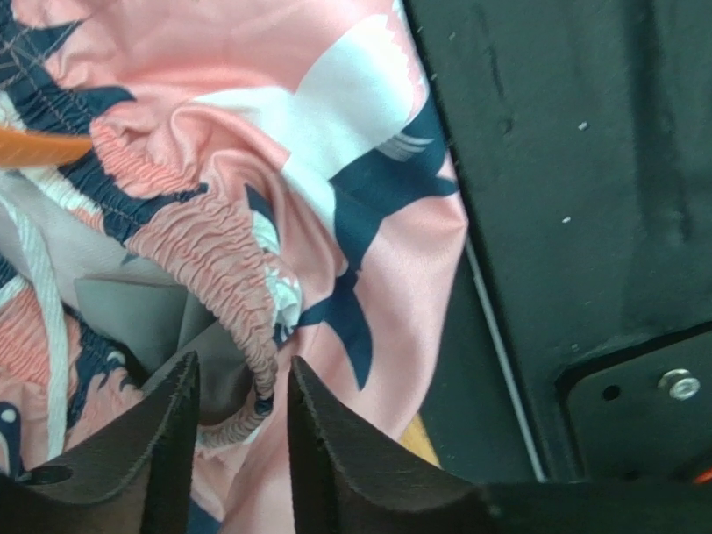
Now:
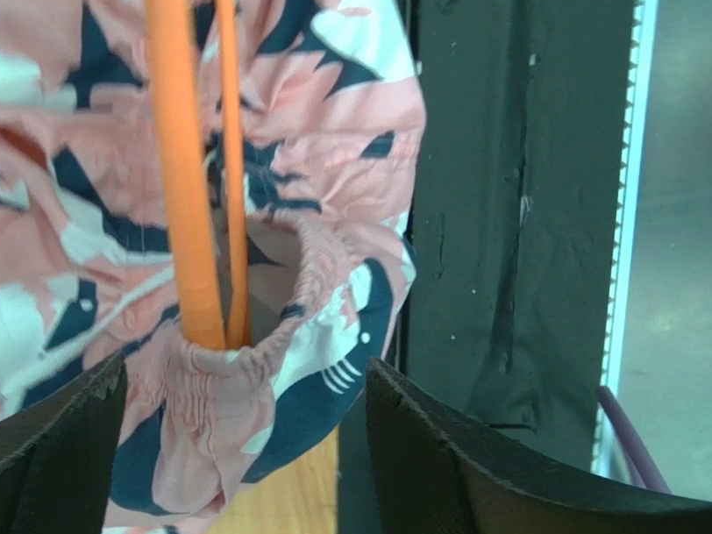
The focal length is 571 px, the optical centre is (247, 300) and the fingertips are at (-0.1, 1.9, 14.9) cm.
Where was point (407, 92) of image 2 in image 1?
out of view
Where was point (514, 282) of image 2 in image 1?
[661, 76]
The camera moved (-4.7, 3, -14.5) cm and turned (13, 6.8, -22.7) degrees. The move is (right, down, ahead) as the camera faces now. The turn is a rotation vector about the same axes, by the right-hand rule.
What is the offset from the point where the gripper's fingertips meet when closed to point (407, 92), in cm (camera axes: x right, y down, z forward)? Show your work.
Match in image 1: out of view, so can't triangulate
Depth ≈ 28.8 cm
Right of the camera = (x − centre x) × depth ÷ focal length = (407 − 247) × 28.8 ÷ 571 = 8.1 cm
Down from the camera = (y − centre y) × depth ÷ focal length = (92 − 300) × 28.8 ÷ 571 = -10.5 cm
Offset = (right, down, depth) − fingertips = (8.1, -10.5, 28.8) − (-0.1, 1.9, 14.9) = (8.2, -12.4, 13.9) cm
Between the fingers? no
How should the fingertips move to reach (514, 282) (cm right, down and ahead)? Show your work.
Match in image 1: (661, 76)
Lens distortion: small
Without the rotation = (661, 76) rotated by (-13, -6.8, 22.7) degrees = (580, 366)
Shift in y = 366 − 282 = 84 px
Pixels from centre = 366 − 300 = 66 px
Depth = (focal length × move down − pixels from centre × move ahead) ÷ shift = (571 × 3 − 66 × (-14.5)) ÷ 84 = (1713 − (-957)) ÷ 84 = 2670 ÷ 84 = 31.8 cm
Right of the camera = (x − centre x) × depth ÷ focal length = (514 − 247) × 31.8 ÷ 571 = 14.9 cm
Down from the camera = (y − centre y) × depth ÷ focal length = (282 − 300) × 31.8 ÷ 571 = -1.0 cm
Offset = (right, down, depth) − fingertips = (14.9, -1.0, 31.8) − (-0.1, 1.9, 14.9) = (15.0, -2.9, 16.9) cm
Between the fingers? no
